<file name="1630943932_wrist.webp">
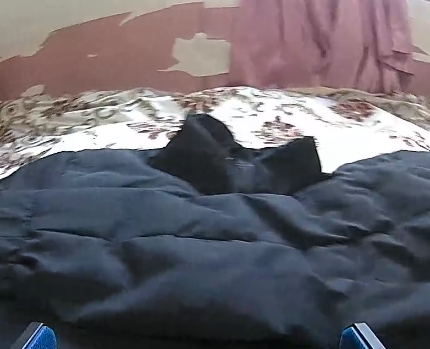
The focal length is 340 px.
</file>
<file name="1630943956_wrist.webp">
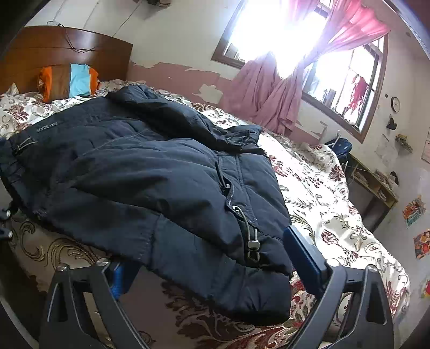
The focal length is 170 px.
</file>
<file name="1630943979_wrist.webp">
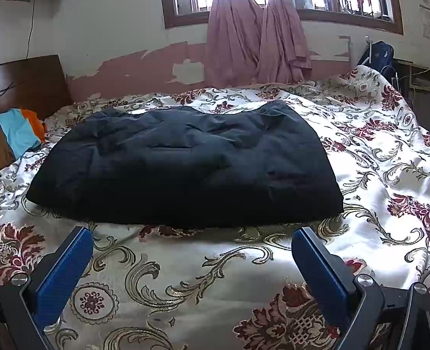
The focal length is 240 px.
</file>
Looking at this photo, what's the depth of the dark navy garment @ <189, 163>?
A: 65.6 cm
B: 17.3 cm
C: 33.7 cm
C
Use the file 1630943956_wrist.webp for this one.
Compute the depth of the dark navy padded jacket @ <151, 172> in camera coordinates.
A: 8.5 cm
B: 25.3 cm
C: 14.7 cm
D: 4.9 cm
C
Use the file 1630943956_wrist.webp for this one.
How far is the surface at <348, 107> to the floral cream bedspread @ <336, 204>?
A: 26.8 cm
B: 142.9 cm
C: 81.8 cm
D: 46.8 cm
B
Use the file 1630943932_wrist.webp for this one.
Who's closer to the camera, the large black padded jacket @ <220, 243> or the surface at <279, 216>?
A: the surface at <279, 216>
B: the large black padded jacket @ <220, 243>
B
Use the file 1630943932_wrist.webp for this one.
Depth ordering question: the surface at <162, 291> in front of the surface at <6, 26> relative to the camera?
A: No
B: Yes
B
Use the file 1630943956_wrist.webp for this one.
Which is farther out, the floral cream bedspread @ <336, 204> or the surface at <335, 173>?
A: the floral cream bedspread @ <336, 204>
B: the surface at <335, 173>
B
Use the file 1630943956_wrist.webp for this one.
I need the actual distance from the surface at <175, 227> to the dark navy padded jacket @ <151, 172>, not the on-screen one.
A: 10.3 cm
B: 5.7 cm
B
